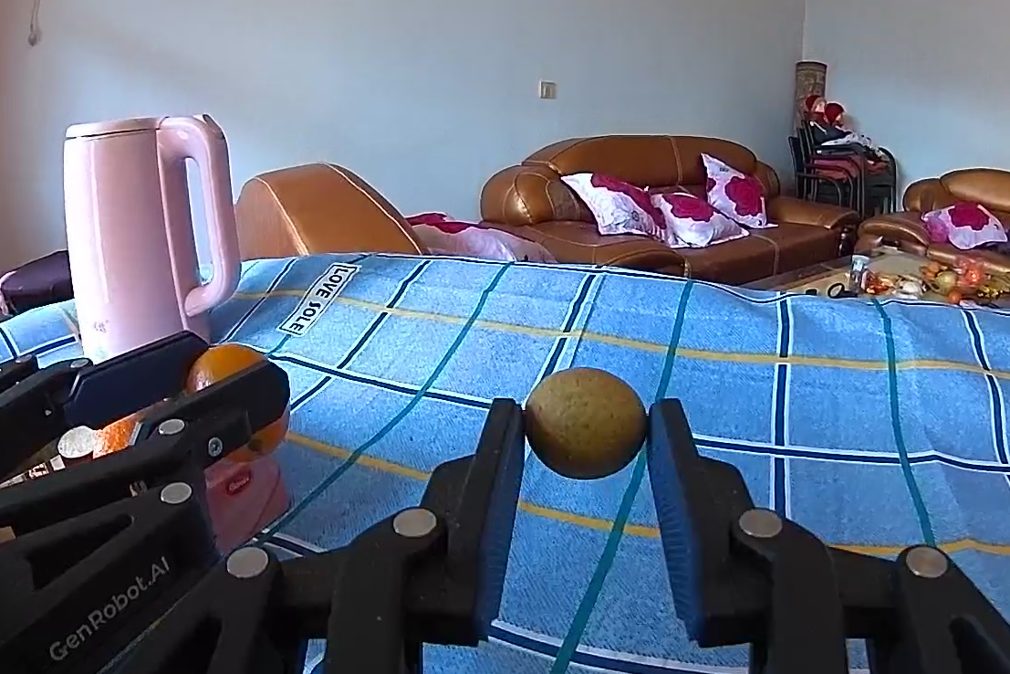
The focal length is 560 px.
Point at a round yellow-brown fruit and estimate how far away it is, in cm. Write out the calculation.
Pixel: (581, 417)
Endpoints: (585, 368), (585, 479)
Size in the image = 479 - 368 = 111 px
Physical size ≈ 2.4 cm
Depth = focal length · physical size / size in the image = 560 · 2.4 / 111 = 12.1 cm
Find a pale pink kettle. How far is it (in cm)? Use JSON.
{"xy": [125, 183], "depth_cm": 33.8}
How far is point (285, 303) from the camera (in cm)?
46.4
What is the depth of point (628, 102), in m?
3.148
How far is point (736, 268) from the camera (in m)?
2.409
